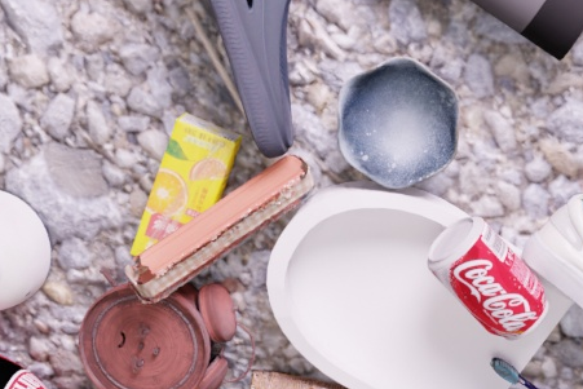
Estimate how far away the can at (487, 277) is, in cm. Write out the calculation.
Edge pixels: (442, 231), (533, 327)
Physical span ≈ 11.5 cm
Apparent span = √((533 - 442)² + (327 - 231)²) = 132 px
Focal length ≈ 1190 px
Depth = focal length × physical span / apparent span = 1190 × 11.5 / 132 = 103.7 cm
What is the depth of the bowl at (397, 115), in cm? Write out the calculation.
Edge pixels: (396, 57), (396, 190)
Physical span ≈ 11.5 cm
Apparent span = 190 - 57 = 133 px
Depth = focal length × physical span / apparent span = 1190 × 11.5 / 133 = 102.9 cm
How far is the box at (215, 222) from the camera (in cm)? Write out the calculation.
Edge pixels: (134, 288), (312, 165)
Physical span ≈ 19.0 cm
Apparent span = √((312 - 134)² + (288 - 165)²) = 216 px
Depth = focal length × physical span / apparent span = 1190 × 19.0 / 216 = 104.7 cm
